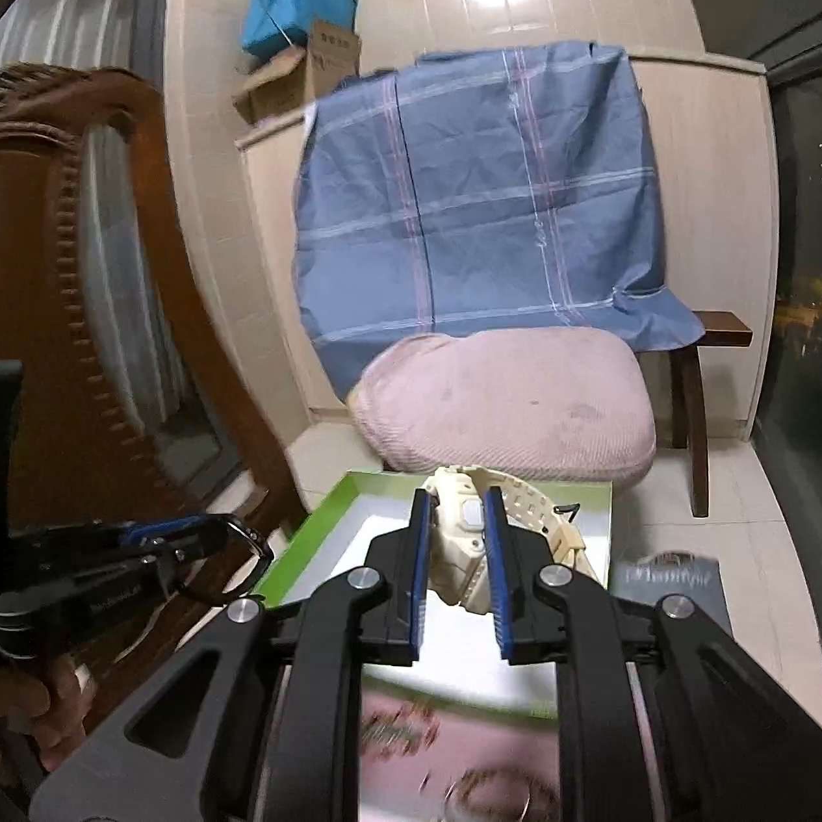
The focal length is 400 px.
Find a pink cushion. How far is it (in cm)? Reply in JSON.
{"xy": [532, 403], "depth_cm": 45.8}
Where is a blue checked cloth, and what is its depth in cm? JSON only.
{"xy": [471, 192], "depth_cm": 88.7}
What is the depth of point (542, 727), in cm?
20.5
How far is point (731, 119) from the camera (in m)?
0.62
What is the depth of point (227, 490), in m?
1.22
